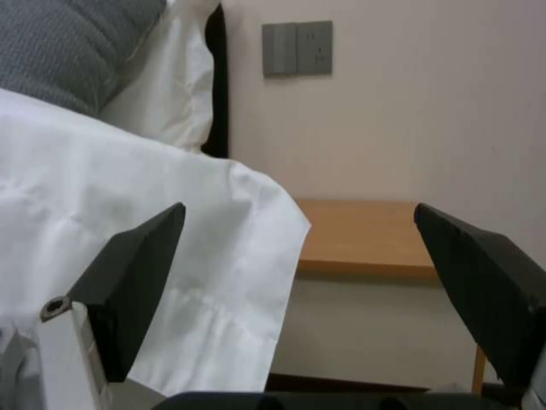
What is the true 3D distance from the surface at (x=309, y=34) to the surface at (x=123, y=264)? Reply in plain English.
They're about 27.0 inches apart.
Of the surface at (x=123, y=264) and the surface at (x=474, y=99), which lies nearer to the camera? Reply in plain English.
Going with the surface at (x=123, y=264).
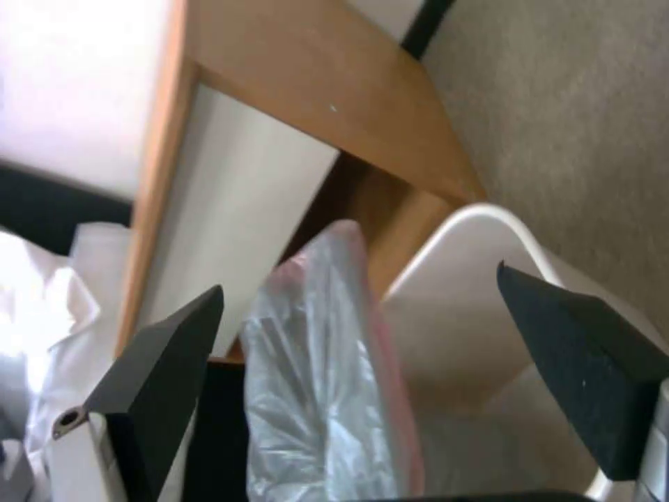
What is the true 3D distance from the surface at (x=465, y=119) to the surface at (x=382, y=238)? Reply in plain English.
They're about 8.2 inches apart.
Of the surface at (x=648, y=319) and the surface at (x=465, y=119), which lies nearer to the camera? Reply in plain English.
Going with the surface at (x=648, y=319).
